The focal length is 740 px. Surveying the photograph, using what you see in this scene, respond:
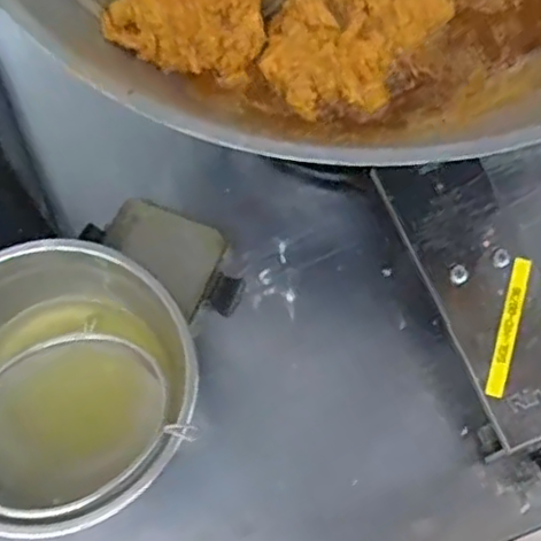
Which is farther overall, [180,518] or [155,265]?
[155,265]

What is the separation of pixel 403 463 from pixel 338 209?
0.753ft

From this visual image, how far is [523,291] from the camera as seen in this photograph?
0.551 meters

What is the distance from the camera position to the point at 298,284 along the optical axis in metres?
0.647

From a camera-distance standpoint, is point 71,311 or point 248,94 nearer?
point 248,94

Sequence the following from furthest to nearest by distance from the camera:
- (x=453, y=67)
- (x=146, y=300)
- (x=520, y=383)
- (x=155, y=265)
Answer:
1. (x=155, y=265)
2. (x=146, y=300)
3. (x=520, y=383)
4. (x=453, y=67)

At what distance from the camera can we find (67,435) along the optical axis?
638 millimetres

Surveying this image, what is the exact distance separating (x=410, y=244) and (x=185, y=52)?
0.752 ft

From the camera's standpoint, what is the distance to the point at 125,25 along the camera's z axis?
0.467 metres

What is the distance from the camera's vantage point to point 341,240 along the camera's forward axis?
65.2 centimetres

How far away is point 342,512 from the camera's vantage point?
592 mm

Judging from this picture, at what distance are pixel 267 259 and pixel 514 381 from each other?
240 mm

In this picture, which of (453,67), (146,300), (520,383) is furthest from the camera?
(146,300)

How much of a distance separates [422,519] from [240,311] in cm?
23.0

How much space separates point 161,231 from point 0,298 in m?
0.147

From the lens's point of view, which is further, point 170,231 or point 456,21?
point 170,231

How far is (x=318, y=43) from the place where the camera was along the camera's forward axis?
46.7 centimetres

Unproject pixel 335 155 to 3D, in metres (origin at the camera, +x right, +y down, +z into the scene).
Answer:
(0.032, -0.055, 0.360)

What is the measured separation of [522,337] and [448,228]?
0.102 m

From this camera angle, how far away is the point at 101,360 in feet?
2.172

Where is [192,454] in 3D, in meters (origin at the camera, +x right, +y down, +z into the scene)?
(-0.064, 0.152, 0.606)

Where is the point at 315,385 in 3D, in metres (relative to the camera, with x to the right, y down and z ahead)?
(0.038, 0.098, 0.625)

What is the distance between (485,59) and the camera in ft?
1.547
